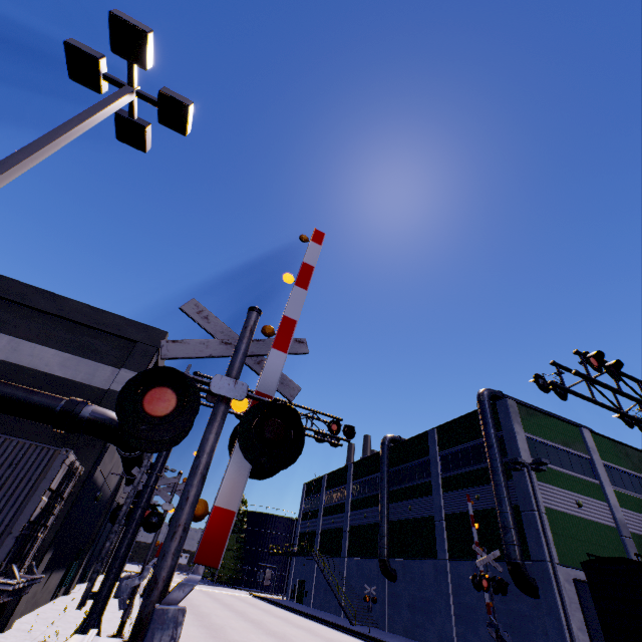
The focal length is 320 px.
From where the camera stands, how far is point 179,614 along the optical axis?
7.82ft

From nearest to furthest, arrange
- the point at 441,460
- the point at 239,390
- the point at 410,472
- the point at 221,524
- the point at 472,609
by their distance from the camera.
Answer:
the point at 221,524 < the point at 239,390 < the point at 472,609 < the point at 441,460 < the point at 410,472

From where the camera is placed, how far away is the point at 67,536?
13.3 meters

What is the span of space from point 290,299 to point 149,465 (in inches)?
411

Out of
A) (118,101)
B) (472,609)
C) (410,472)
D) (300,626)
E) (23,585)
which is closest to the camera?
(118,101)

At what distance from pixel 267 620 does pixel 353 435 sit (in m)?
19.3

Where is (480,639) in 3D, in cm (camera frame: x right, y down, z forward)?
(985, 1961, 1977)

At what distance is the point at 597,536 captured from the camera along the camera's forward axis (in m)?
20.8

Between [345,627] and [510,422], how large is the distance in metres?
20.2

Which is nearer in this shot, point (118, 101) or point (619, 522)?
point (118, 101)

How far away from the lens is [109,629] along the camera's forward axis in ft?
38.7

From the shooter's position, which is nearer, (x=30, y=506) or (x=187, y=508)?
(x=187, y=508)

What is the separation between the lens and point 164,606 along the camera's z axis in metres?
2.38

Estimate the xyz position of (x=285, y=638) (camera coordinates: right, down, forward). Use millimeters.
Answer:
(-1971, 17571, 17766)

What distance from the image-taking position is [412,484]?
30281mm

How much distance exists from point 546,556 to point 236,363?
922 inches

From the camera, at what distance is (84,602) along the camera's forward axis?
30.3 feet

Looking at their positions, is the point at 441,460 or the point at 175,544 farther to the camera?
the point at 441,460

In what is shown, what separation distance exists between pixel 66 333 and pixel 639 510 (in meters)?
38.7

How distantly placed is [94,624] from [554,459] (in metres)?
27.2

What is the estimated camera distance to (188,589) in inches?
105

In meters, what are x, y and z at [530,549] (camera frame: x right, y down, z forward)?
(12.31, 13.43, 18.89)

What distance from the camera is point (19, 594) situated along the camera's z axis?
7805 millimetres
